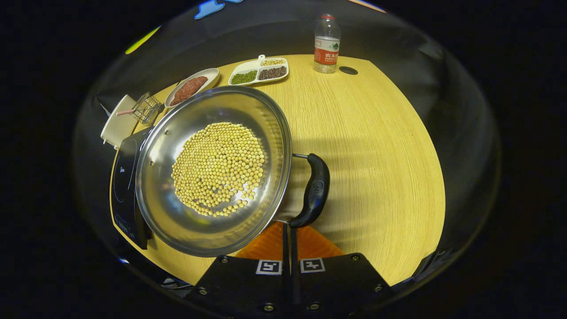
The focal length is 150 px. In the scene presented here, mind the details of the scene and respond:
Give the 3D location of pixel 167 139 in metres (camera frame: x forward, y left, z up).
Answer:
(0.211, 0.233, 0.053)

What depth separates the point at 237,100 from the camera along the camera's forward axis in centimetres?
19.9

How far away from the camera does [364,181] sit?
18.1 centimetres

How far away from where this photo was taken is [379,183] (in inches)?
6.96

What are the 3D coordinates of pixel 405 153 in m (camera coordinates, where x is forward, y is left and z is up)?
(0.187, -0.221, 0.019)

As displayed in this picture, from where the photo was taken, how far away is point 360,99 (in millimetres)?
246

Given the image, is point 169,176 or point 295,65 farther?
point 295,65

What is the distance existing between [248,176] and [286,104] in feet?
0.563

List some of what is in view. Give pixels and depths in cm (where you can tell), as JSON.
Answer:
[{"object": "steel pot", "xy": [160, 212]}, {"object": "wire basket", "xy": [144, 108]}, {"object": "water bottle", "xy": [326, 41]}, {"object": "black induction cooktop", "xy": [124, 177]}, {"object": "wooden table", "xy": [376, 146], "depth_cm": 20.0}]

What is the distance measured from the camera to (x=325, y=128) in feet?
0.737

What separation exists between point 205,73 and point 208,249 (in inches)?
22.35

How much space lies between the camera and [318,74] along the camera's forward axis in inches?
11.62

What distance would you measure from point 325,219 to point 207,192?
0.174 metres

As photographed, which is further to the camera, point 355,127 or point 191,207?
point 355,127

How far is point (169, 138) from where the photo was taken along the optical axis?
0.696 ft

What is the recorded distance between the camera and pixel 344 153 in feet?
0.667

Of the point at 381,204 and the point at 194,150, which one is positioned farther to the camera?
the point at 194,150

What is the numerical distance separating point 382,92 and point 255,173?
0.369 m
